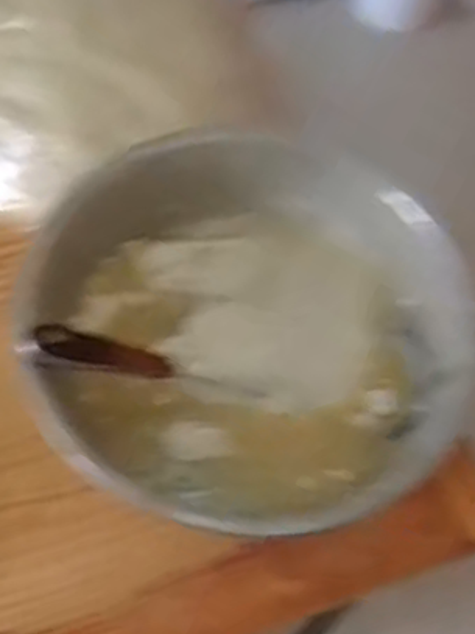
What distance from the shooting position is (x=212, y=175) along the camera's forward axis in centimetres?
74.2

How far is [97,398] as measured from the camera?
0.66 m

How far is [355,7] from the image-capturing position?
1.70 m

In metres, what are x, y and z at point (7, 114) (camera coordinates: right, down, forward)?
(-0.187, -0.159, 0.760)

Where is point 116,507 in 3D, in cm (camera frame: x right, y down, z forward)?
(-9.2, 14.5, 66.3)

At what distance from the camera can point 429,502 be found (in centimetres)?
67.9

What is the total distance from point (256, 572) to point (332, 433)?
11.8cm

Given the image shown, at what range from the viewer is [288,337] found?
70.4 cm

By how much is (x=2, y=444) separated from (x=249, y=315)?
8.53 inches

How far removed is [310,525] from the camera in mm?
562

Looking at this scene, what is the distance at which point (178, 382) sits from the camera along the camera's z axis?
0.68 metres

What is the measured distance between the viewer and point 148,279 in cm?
72.2

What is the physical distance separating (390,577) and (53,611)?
0.26 m

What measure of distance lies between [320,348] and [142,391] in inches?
5.60

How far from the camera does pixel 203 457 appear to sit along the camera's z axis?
0.65 meters

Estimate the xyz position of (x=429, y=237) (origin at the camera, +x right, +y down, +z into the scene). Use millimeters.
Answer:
(144, -56, 696)

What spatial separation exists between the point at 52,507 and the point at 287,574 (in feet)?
0.61
